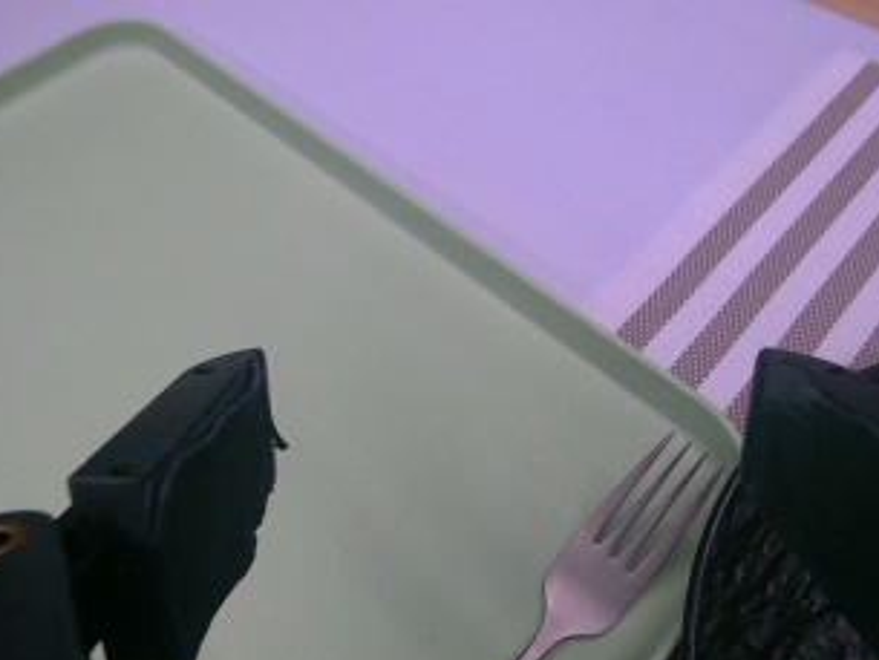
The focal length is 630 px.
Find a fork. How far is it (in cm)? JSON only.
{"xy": [606, 563], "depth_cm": 18.2}
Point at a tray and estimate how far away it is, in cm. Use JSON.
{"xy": [131, 260], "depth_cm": 25.1}
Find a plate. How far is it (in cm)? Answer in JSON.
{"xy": [776, 618], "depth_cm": 15.9}
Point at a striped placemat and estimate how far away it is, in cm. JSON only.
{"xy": [851, 203], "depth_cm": 25.0}
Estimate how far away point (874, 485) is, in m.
0.070
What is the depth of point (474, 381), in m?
0.215
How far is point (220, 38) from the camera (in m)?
0.330
